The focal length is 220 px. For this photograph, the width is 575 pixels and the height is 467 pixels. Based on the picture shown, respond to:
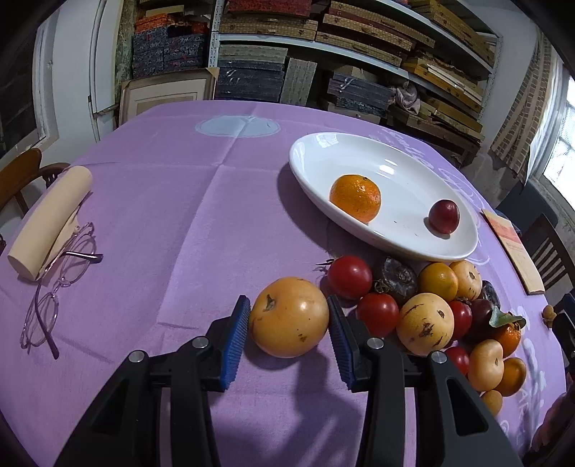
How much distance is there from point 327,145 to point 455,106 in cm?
157.4

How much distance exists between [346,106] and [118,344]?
142.6 cm

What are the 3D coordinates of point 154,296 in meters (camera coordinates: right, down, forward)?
(-0.094, 0.036, 0.131)

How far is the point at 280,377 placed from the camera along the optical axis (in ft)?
0.37

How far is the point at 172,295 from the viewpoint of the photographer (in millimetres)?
135

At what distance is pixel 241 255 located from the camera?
16.9 centimetres

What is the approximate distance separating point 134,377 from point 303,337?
7.5cm

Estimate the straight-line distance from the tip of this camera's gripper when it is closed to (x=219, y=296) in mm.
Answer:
48

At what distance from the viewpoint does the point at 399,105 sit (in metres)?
1.15

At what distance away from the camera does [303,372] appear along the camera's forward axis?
11.7 centimetres

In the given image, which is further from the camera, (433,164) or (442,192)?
(433,164)

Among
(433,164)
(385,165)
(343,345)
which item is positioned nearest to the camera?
(343,345)

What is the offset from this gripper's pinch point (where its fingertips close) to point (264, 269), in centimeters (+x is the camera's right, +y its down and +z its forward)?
(-1.8, -1.6, 3.3)

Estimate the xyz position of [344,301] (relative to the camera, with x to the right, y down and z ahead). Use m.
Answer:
(0.040, 0.041, 0.154)

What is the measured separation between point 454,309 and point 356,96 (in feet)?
4.48

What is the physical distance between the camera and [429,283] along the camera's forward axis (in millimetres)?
146

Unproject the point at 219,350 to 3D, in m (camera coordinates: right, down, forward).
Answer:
(-0.026, 0.039, 0.073)

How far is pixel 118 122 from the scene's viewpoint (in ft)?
3.11

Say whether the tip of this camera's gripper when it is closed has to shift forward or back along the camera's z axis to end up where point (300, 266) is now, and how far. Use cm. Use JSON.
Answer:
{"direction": "forward", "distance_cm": 4.1}

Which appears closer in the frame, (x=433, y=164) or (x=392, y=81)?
(x=433, y=164)

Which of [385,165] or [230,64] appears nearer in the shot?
[385,165]

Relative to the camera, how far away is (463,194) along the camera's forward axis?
0.38 meters

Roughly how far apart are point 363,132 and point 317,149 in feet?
1.01

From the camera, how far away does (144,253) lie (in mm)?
152

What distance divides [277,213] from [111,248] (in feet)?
0.52

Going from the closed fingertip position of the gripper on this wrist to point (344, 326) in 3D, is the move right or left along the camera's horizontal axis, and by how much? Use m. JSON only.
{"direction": "right", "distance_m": 0.024}

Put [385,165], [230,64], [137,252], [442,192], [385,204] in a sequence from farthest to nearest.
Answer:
1. [230,64]
2. [385,165]
3. [442,192]
4. [385,204]
5. [137,252]
